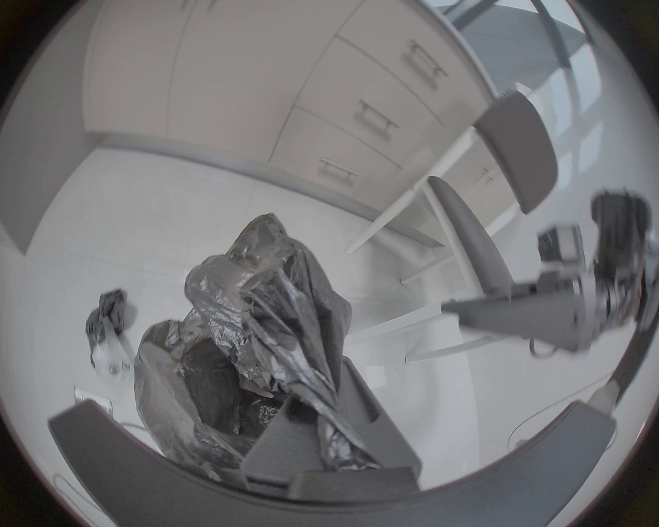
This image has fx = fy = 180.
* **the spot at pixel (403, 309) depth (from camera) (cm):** 75.1
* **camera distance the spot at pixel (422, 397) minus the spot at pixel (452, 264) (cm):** -54.6
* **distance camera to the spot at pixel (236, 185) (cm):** 57.9
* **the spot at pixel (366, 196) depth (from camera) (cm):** 73.8
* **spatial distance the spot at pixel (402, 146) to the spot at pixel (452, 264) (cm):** 94.8
